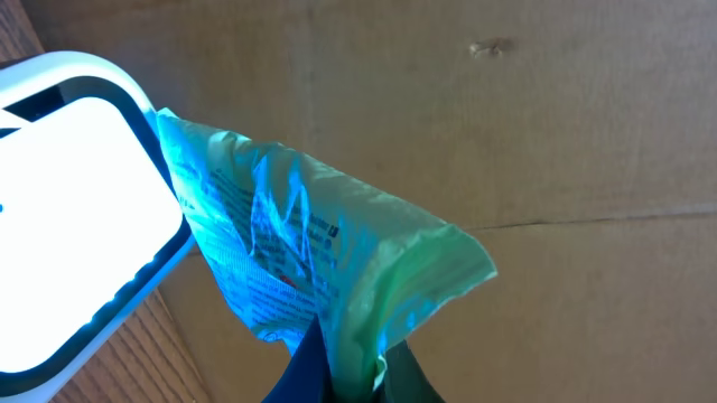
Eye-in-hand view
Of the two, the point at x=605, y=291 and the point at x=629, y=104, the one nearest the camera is the point at x=629, y=104.
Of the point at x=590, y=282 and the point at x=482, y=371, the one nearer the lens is the point at x=590, y=282.
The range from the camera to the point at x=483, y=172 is 20.3 cm.
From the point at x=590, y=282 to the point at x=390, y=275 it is 20.8 cm.
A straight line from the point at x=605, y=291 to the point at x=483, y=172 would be 11.4 cm long.
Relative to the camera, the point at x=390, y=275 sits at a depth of 7.3 cm.
